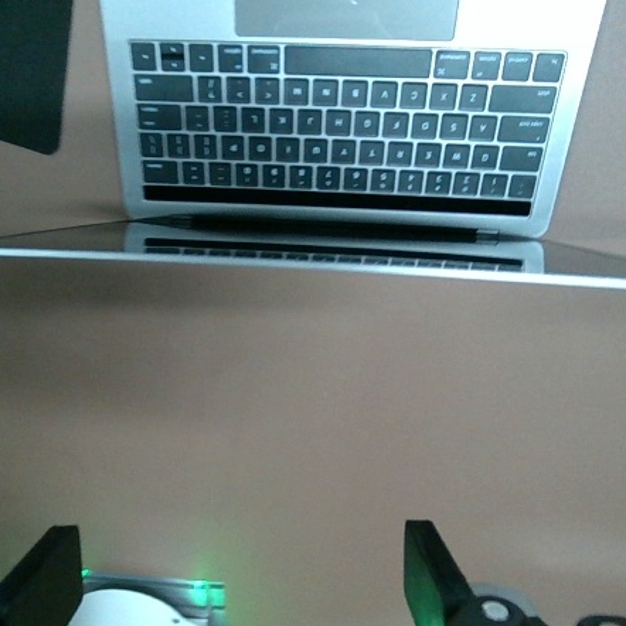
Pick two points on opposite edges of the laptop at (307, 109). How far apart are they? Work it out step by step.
Real size: about 30.0 cm
Edge pixels: (115, 109), (577, 109)
Size in the image = 577 - 115 = 462 px
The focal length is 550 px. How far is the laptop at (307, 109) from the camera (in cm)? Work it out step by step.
Distance from the camera = focal length * real size / size in the image = 550 * 30.0 / 462 = 35.7 cm
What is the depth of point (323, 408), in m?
0.479
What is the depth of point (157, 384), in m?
0.482
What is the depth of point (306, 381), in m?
0.467
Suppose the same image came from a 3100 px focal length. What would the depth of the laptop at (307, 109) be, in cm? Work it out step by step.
Distance from the camera = focal length * real size / size in the image = 3100 * 30.0 / 462 = 201.3 cm
